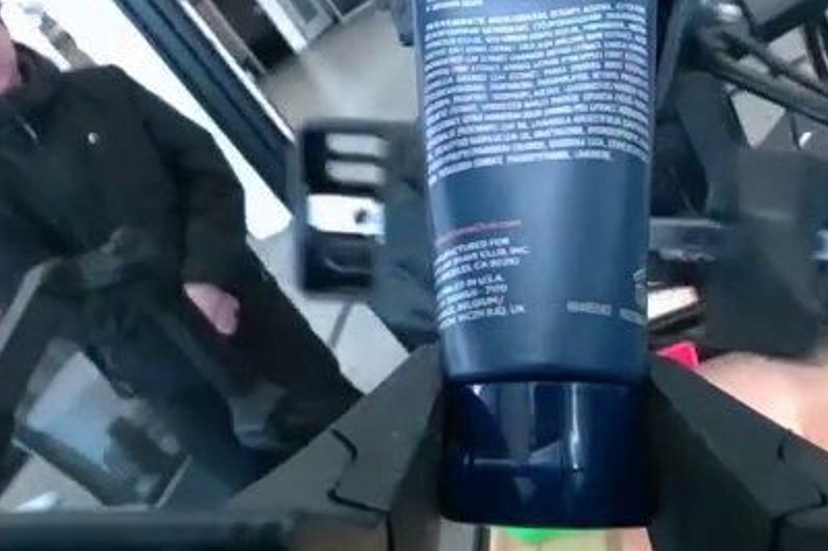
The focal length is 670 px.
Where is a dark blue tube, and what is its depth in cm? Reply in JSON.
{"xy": [537, 32], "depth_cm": 10.5}
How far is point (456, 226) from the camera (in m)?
0.099
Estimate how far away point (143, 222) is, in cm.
115.5
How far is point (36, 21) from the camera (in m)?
3.256
